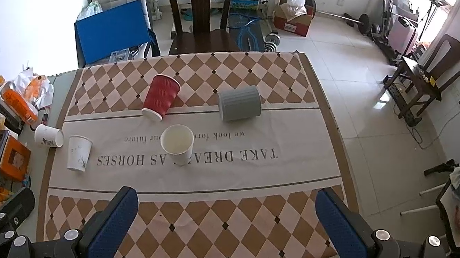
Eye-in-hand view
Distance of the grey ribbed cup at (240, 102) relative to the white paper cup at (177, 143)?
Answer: 0.185m
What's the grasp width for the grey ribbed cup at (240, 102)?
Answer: 0.110m
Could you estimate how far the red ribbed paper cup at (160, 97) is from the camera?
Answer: 0.555m
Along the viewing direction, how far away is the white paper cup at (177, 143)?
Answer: 0.487m
